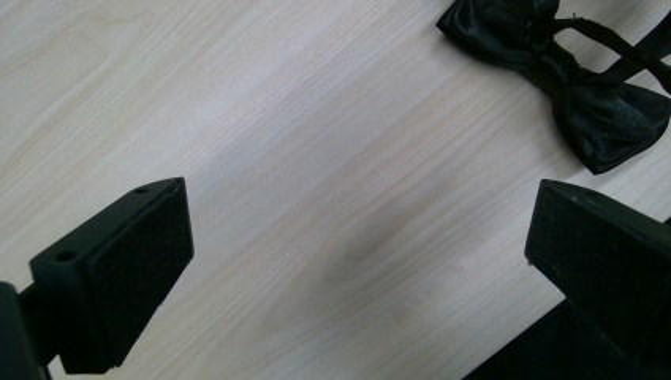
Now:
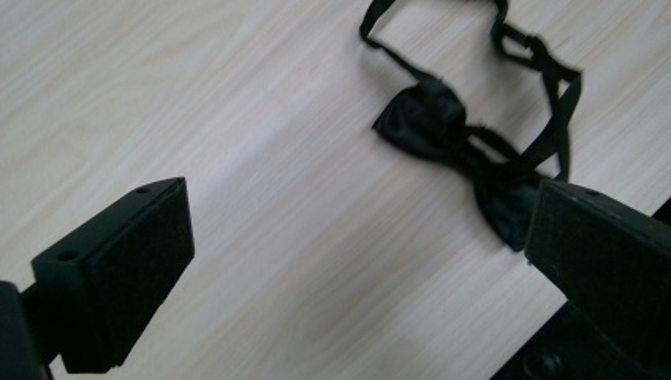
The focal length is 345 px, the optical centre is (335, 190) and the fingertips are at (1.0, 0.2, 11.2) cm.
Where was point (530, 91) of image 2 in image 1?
out of view
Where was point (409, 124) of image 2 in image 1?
[480, 21]
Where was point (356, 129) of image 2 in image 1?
[417, 27]
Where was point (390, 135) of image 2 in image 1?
[458, 33]
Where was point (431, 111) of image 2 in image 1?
[512, 3]
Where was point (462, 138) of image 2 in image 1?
[548, 37]
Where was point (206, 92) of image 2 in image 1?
out of view
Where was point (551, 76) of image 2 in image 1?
out of view
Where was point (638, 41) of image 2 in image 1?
out of view
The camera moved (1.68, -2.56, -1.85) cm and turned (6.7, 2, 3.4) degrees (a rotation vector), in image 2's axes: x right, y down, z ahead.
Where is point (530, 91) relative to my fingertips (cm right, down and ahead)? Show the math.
Match in image 1: out of view, so can't triangulate
Estimated depth ≈ 18.7 cm
Right of the camera = (x − centre x) × depth / focal length = (530 − 335) × 18.7 / 345 = 10.6 cm
Down from the camera = (y − centre y) × depth / focal length = (91 − 190) × 18.7 / 345 = -5.4 cm
Offset = (right, down, depth) − fingertips = (10.6, -5.4, 18.7) − (1.0, 0.2, 11.2) = (9.6, -5.6, 7.5) cm
If I closed now, would that point be between the fingertips? no
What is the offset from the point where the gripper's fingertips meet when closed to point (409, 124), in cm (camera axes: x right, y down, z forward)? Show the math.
Match in image 1: (480, 21)
Lens distortion: small
Corrected for the turn = (480, 21) rotated by (-6.7, -2, -3.4) degrees = (451, 63)
Disparity in y = 63 − 124 = -61 px
Pixels from centre = 63 − 190 = -127 px
Depth = (focal length × move down − pixels from centre × move ahead) / disparity = (345 × (-2.56) − (-127) × (-1.85)) / (-61) = (-883.2 − 234.95) / (-61) = -1118.15 / (-61) = 18.3 cm
Right of the camera = (x − centre x) × depth / focal length = (409 − 335) × 18.3 / 345 = 3.9 cm
Down from the camera = (y − centre y) × depth / focal length = (124 − 190) × 18.3 / 345 = -3.5 cm
Offset = (right, down, depth) − fingertips = (3.9, -3.5, 18.3) − (1.0, 0.2, 11.2) = (2.9, -3.7, 7.1) cm
If I closed now, would that point be between the fingertips? no
